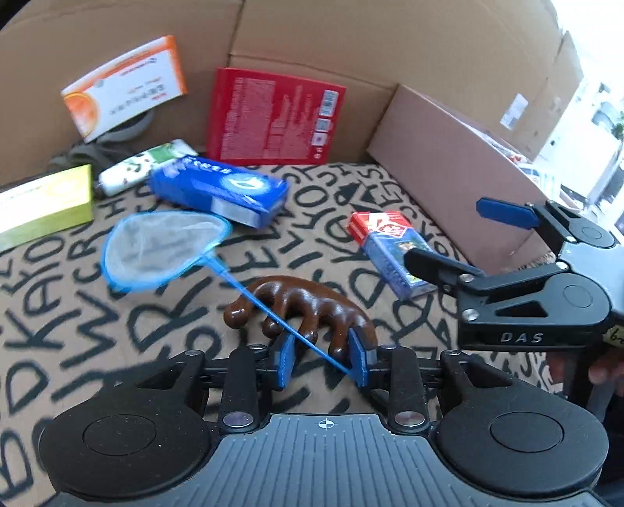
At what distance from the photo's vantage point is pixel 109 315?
0.459ft

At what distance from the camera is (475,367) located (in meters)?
0.082

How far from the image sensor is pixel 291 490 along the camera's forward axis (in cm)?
4.0

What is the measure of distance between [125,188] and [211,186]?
0.092m

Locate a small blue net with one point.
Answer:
(164, 250)

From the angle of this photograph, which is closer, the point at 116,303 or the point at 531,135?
the point at 116,303

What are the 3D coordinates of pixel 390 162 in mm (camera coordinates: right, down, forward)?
(91, -139, 374)

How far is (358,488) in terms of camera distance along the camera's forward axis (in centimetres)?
4.1

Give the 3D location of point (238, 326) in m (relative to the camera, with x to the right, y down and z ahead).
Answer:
(-0.047, 0.034, 0.153)

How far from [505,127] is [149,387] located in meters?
0.733

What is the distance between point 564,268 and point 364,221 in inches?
6.60

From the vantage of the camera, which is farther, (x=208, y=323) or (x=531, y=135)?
(x=531, y=135)

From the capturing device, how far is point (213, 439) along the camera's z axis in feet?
0.180

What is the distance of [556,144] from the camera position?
82.2 cm

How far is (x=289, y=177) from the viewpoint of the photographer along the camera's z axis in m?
0.286

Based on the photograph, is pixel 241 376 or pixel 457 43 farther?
pixel 457 43

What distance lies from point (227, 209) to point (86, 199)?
121 millimetres

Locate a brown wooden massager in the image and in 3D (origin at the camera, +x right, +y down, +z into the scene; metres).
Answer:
[308, 308], at (-0.008, 0.025, 0.166)

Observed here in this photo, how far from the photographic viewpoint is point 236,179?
8.81 inches
